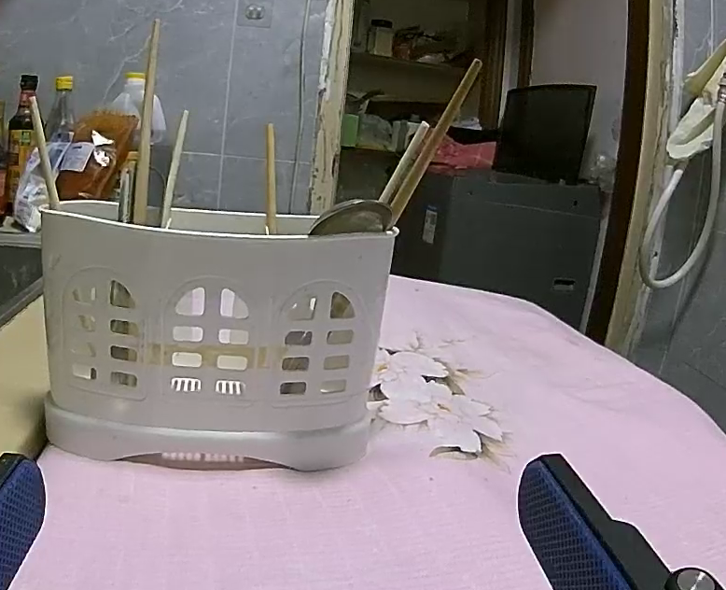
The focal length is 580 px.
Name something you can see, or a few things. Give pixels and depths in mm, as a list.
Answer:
- metal spoon (351, 217): 271 mm
- white slotted utensil holder (217, 338): 265 mm

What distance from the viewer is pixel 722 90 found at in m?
0.905

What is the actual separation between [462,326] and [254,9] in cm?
66.6

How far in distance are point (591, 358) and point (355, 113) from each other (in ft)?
5.865

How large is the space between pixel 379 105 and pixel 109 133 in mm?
1531

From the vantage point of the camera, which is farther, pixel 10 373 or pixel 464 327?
pixel 464 327

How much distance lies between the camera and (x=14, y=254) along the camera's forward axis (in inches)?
26.40

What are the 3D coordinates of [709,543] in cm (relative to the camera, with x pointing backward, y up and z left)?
(-25.7, -13.6, -20.0)

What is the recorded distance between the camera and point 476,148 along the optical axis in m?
1.988

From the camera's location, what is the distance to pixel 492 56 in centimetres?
215.6

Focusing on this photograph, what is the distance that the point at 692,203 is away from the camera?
107.6 centimetres

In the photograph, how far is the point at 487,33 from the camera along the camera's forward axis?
7.057 ft

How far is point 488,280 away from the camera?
148.3cm

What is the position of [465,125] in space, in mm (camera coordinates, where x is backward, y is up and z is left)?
(-2199, 669, -421)

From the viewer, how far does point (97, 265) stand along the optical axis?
247 mm

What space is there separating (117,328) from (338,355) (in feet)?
0.366

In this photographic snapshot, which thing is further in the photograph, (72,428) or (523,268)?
(523,268)
